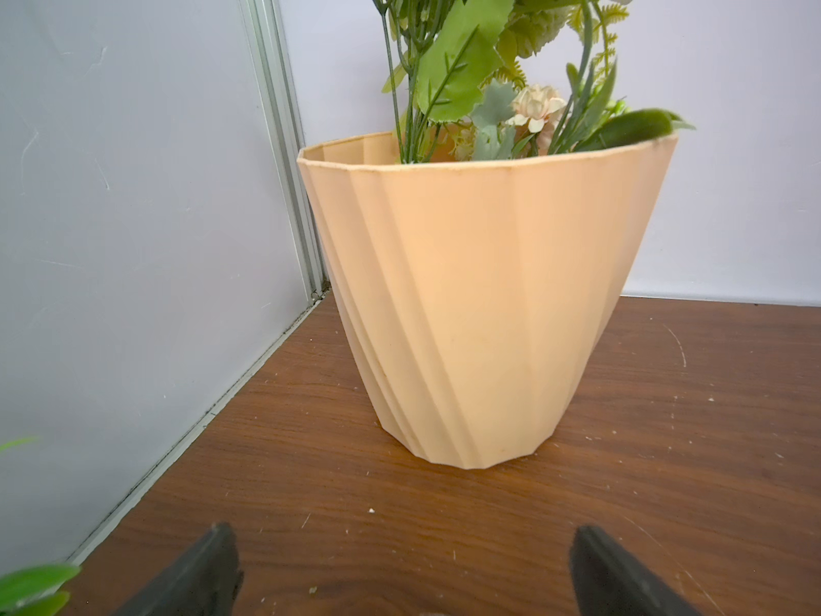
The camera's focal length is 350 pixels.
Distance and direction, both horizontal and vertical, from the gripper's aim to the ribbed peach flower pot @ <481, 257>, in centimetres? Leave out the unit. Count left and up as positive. (-3.4, +4.8)
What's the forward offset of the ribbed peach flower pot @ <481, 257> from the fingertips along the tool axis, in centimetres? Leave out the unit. 8.1
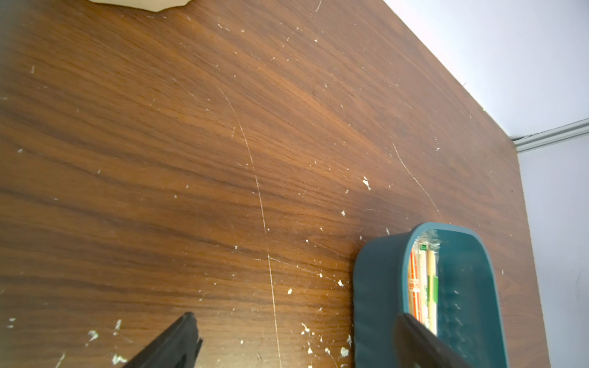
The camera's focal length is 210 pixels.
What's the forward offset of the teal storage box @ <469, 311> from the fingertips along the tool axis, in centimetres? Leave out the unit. 9.5
